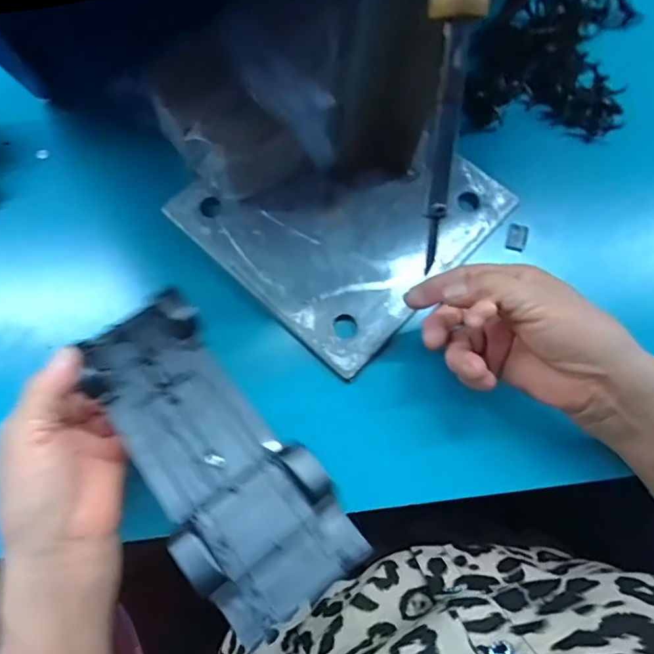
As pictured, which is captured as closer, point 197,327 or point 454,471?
point 197,327

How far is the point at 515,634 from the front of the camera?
26.9 centimetres

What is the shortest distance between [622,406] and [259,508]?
0.21 meters

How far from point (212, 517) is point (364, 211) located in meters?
0.25

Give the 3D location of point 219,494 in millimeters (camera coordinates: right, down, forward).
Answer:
(-57, 87, 263)

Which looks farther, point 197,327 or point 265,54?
point 265,54

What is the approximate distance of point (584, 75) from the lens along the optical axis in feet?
1.47

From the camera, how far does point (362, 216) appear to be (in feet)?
1.30

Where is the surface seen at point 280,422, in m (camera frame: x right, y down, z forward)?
(-0.034, 0.067, 0.356)

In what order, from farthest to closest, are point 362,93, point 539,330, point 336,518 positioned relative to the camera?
point 362,93 → point 539,330 → point 336,518

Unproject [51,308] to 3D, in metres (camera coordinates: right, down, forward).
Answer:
(-0.205, -0.014, 0.363)

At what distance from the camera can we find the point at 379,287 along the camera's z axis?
37.3cm

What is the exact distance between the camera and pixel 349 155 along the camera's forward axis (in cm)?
37.4

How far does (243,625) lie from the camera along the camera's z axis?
0.756 ft

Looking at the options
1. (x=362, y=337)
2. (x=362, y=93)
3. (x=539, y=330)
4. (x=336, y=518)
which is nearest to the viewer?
(x=336, y=518)

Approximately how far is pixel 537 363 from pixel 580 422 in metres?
0.05

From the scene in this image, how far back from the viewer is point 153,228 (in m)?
0.39

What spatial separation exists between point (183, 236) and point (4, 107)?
0.20m

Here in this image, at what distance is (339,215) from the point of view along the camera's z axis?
0.40 metres

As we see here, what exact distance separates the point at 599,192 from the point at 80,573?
18.41 inches

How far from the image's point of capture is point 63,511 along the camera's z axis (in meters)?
0.26

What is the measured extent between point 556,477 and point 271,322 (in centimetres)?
21.2

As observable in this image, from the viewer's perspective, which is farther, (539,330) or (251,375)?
(251,375)
